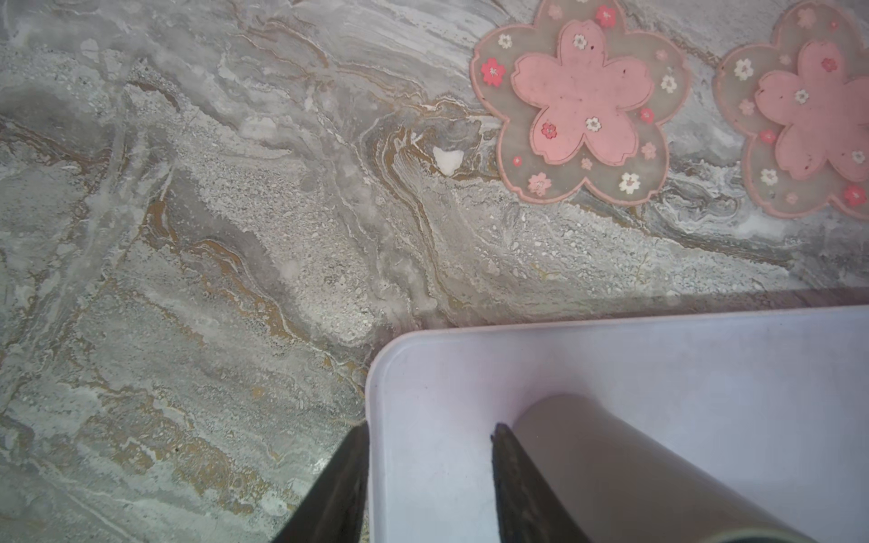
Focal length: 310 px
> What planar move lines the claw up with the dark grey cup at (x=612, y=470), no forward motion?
7.3 cm right, 3.5 cm down
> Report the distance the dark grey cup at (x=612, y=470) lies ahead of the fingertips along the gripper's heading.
1.2 cm
